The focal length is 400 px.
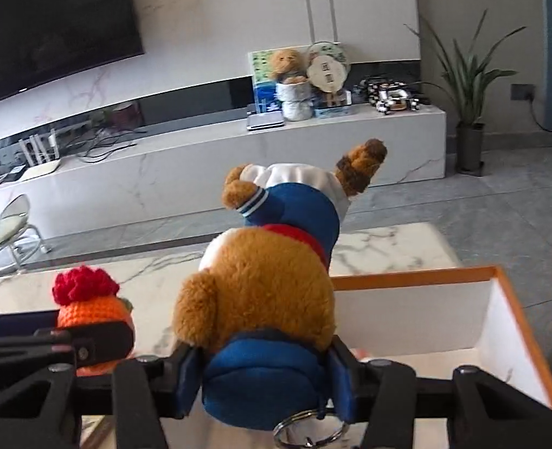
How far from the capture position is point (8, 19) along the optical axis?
1324 millimetres

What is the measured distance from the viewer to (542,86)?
5.756 ft

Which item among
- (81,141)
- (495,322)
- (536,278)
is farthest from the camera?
(81,141)

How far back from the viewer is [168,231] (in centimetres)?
159.2

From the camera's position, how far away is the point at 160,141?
64.80 inches

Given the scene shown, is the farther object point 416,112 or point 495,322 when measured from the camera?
point 416,112

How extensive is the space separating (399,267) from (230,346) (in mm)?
479

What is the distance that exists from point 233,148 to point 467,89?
1.02 meters

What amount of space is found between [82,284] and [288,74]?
1.56 metres

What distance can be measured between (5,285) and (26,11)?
1.35 m

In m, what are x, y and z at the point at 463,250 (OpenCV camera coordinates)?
(0.618, 0.078, 1.237)

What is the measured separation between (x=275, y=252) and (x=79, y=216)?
1.76m

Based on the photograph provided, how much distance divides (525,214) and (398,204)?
522 millimetres

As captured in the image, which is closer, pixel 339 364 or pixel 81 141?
pixel 339 364

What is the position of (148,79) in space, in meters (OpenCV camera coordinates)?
(-0.553, -0.642, 1.651)

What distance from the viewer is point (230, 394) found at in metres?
0.10

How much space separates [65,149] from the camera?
1709mm

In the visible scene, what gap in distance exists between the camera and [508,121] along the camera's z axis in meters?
1.86

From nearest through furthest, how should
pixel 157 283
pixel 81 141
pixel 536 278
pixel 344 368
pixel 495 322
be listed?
pixel 344 368
pixel 495 322
pixel 157 283
pixel 536 278
pixel 81 141

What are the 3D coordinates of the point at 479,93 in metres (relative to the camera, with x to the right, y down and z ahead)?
(0.880, -0.574, 1.542)

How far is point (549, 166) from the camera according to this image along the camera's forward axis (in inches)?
66.21

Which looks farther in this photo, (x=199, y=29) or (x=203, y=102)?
(x=203, y=102)

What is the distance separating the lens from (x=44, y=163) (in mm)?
1688
